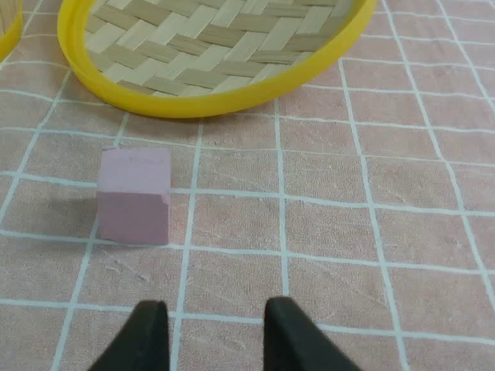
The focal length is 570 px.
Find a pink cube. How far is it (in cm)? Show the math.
Position in the image: (135, 195)
Edge pixels: (132, 244), (134, 147)
Size in the image = sqrt((134 - 132)^2 + (244 - 147)^2) = 97 px
Real size ≈ 4.8 cm
Depth = focal length * real size / size in the image = 570 * 4.8 / 97 = 28.2 cm
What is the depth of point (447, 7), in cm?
49.2
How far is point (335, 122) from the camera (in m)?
0.366
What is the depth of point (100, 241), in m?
0.287
